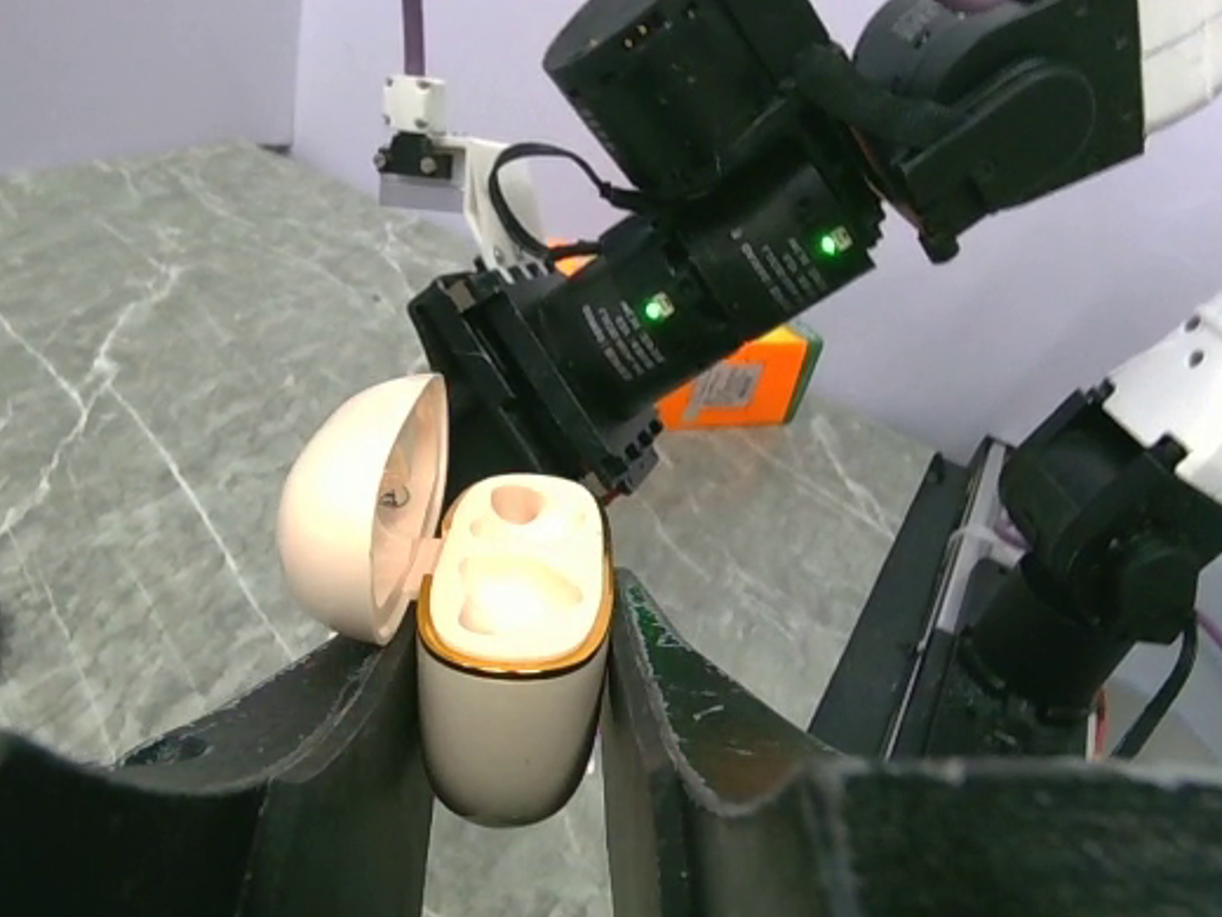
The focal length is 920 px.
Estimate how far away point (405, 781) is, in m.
0.106
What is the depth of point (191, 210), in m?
0.728
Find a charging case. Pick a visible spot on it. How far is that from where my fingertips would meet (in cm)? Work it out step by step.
Where the fingertips would meet: pixel (526, 588), depth ≈ 14.9 cm
Charging case: pixel (506, 577), depth ≈ 11.3 cm
Ahead = object depth - fingertip depth = 11.3 - 14.9 = -3.6 cm
Right of the fingertips ≈ -0.1 cm
Down from the fingertips ≈ -0.6 cm
Total distance = √(ahead² + right² + down²) = √((-3.6)² + (-0.1)² + (-0.6)²) = 3.7 cm
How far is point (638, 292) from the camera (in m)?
0.306
